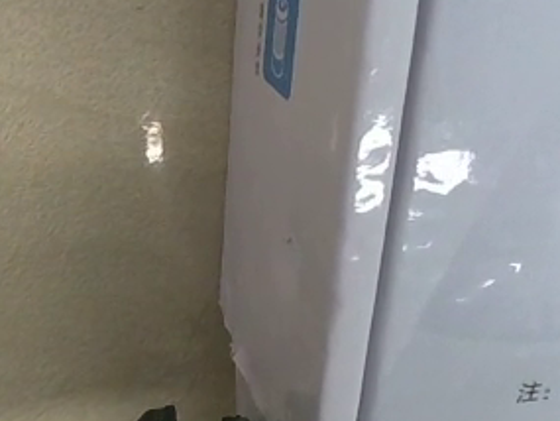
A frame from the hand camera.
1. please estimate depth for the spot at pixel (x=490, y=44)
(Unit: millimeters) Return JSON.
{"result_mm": 89}
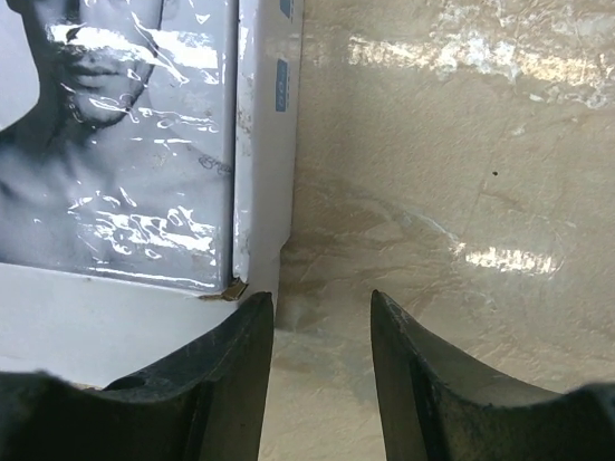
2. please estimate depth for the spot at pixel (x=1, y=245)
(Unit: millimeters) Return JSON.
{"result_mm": 148}
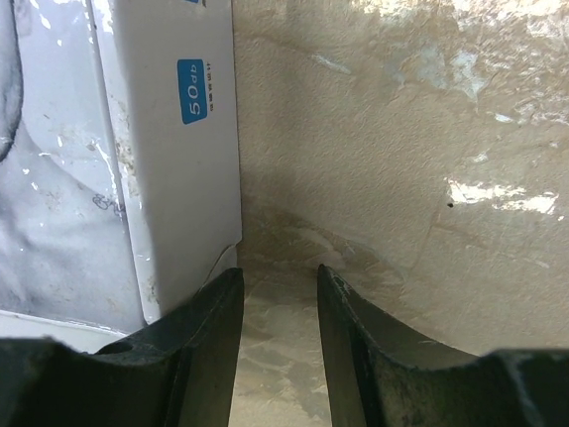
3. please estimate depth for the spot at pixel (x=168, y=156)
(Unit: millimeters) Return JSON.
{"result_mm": 99}
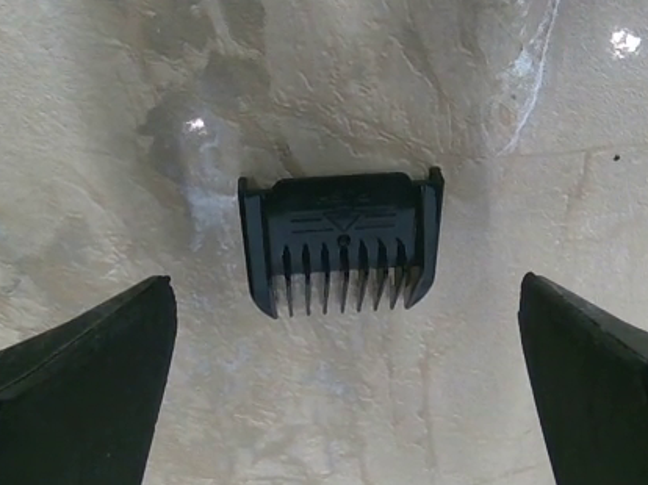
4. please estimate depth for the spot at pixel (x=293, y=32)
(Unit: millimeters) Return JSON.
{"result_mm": 132}
